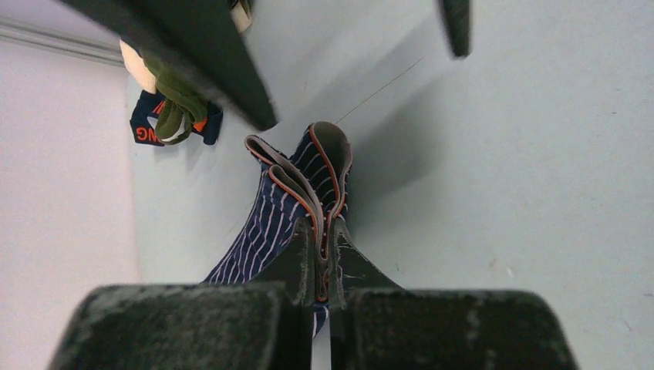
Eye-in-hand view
Q1. Say the depth of the point at (205, 197).
A1. About 35.1 cm

Q2. Give me the depth of the point at (565, 110).
A2. About 11.2 cm

Q3. Roughly how far is the point at (481, 65) from the point at (492, 213) in the actual scene?
A3. About 6.0 cm

Q4. The point at (603, 167) and the point at (205, 197): distance?
A4. About 33.0 cm

